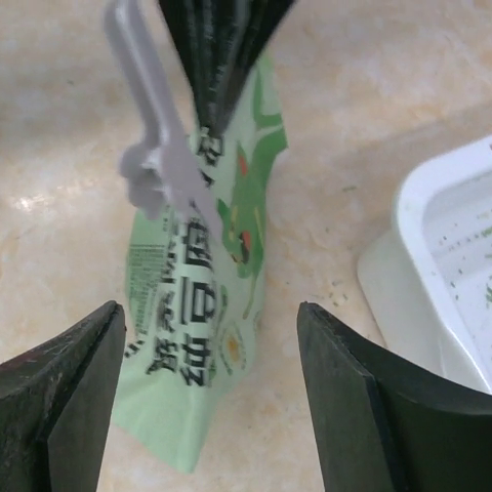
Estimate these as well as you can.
Is the closest approach of the TCP's axis to the green bag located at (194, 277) within 3 centimeters?

No

how far ahead of the gripper tips is the grey plastic clip along its axis
In cm, please.

Around 7.4 centimeters forward.

Would the green bag remain out ahead of the end effector after it moves 10 centimeters forward?

No

The grey plastic clip, left of the hand or right of it?

Left, no doubt.

